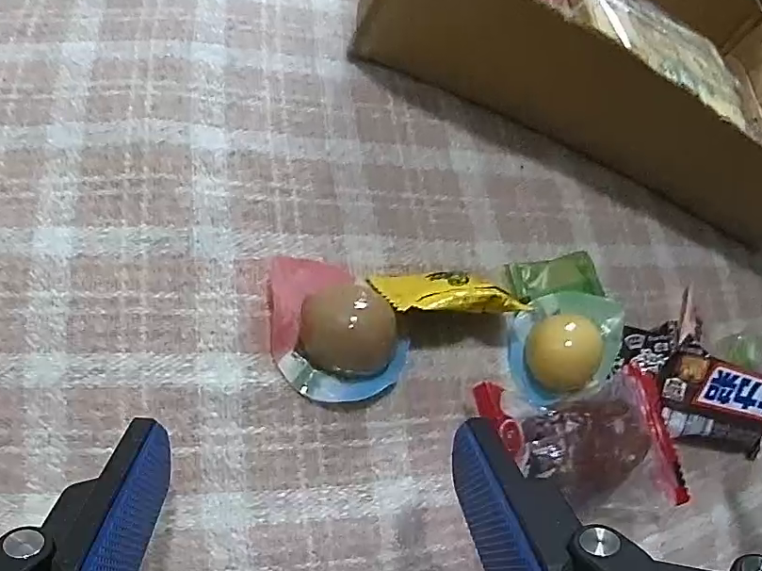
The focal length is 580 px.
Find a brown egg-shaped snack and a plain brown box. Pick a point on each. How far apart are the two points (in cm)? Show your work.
Brown egg-shaped snack: at (347, 334), depth ≈ 15.7 cm
Plain brown box: at (441, 20), depth ≈ 18.7 cm
Offset in the image plane ≈ 11.2 cm
Depth offset = 18.7 - 15.7 = 3.0 cm
Straight-line distance = sqrt(offset in the image plane^2 + depth offset^2) = sqrt(11.2^2 + 3.0^2) = 11.6 cm
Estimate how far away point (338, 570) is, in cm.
14.3
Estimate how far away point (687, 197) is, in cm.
23.0
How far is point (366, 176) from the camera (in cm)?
19.6
